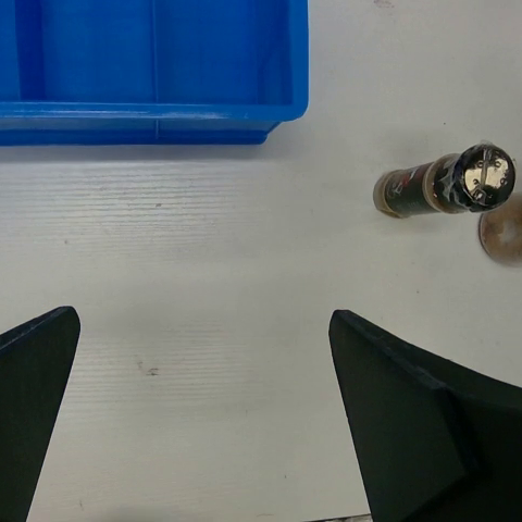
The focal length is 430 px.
For the pink-capped jar at pixel <518, 228> versus the black-capped jar at pixel <452, 181>, the item nearer the tool tip is the black-capped jar.
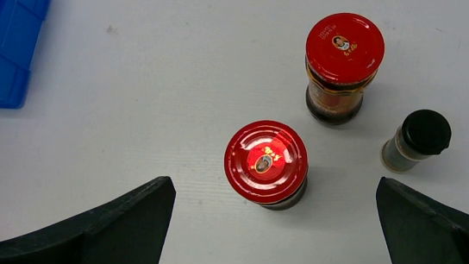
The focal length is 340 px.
For the red-lidded jar at pixel <265, 160> versus the small black-capped jar at pixel <418, 139>, the item nearer the tool tip is the red-lidded jar.
